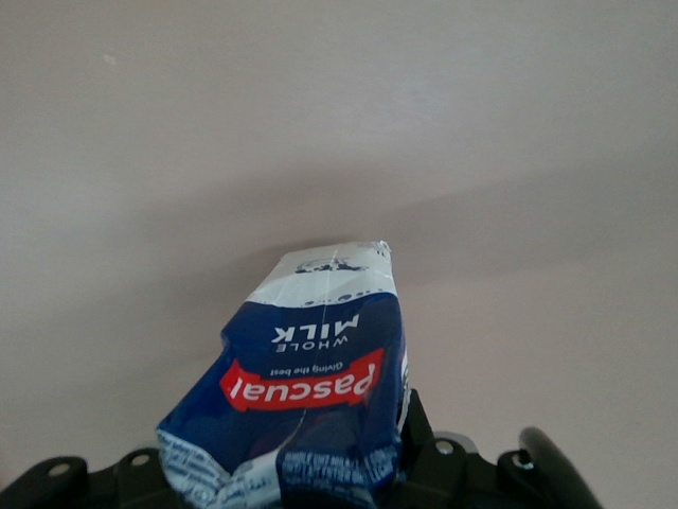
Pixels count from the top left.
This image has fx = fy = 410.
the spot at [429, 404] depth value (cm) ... 42
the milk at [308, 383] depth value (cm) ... 13
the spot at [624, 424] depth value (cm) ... 43
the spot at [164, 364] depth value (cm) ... 41
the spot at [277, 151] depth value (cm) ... 36
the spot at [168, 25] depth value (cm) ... 33
